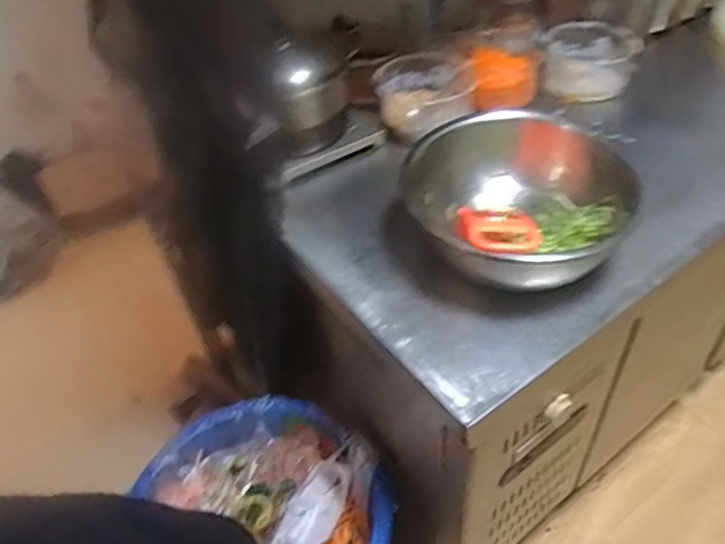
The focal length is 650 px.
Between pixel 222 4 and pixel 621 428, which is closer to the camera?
pixel 222 4

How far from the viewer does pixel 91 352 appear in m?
1.992

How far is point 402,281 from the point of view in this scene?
92.9cm

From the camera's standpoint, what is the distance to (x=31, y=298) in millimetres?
2025

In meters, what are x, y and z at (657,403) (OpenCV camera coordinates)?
(0.672, 0.300, 1.426)

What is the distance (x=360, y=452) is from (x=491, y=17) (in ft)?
3.299

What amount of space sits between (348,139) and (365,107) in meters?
0.173

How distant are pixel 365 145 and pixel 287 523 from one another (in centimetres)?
64.4

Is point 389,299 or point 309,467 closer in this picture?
point 389,299

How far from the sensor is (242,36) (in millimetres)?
1088

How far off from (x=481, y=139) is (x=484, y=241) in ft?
0.784

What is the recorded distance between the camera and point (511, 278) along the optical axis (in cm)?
85.3

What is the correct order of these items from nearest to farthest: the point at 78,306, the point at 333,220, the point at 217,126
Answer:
the point at 217,126
the point at 333,220
the point at 78,306

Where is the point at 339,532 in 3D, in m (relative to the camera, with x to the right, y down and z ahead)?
(-0.034, 0.432, 1.106)

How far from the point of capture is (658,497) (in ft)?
4.799

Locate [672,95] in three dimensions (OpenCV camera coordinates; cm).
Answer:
(73.8, -41.9, 145.9)

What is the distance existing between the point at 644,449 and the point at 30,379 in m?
1.726

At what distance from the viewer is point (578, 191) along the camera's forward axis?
3.187ft

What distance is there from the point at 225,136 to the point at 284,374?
670 millimetres

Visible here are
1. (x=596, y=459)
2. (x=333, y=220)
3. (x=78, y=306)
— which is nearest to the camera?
(x=333, y=220)

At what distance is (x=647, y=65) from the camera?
1.458 metres

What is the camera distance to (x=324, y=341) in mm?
1314

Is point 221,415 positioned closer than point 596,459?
Yes
